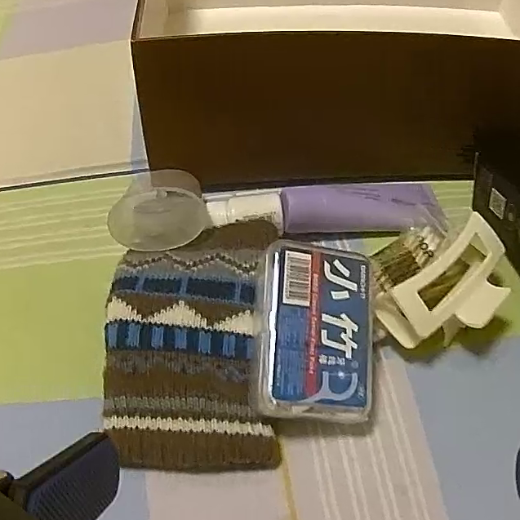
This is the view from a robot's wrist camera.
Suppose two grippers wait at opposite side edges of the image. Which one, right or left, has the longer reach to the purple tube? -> left
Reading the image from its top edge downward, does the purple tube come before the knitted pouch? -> yes
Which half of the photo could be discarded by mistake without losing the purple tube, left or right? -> left
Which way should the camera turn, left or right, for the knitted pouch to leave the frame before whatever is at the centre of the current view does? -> right
